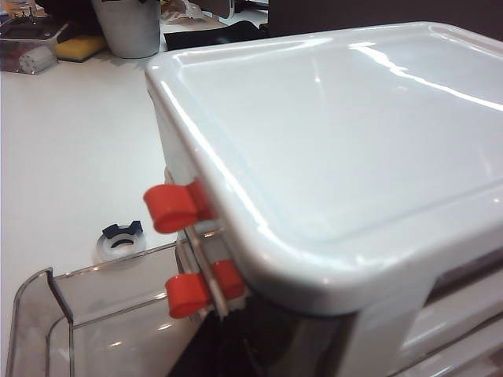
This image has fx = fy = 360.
The drawer at (330, 141), left or right of the fingertips, and how much? Answer in inches. No need to be exact. Count right as positive.
+1
